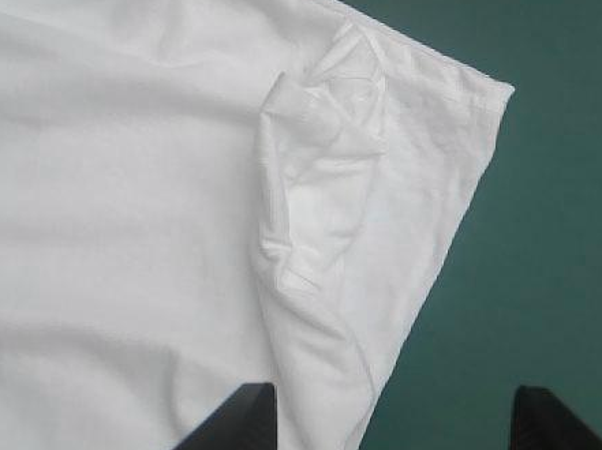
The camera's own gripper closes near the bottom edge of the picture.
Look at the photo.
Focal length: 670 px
Q1. L/R offset to the T-shirt at 217,172 from the tips?
A. 0.087 meters left
B. 0.087 meters right
A1. A

Q2. What is the forward (approach-axis) distance from the jaw tips to the T-shirt at 217,172?
A. 0.153 meters
B. 0.227 meters
A2. B

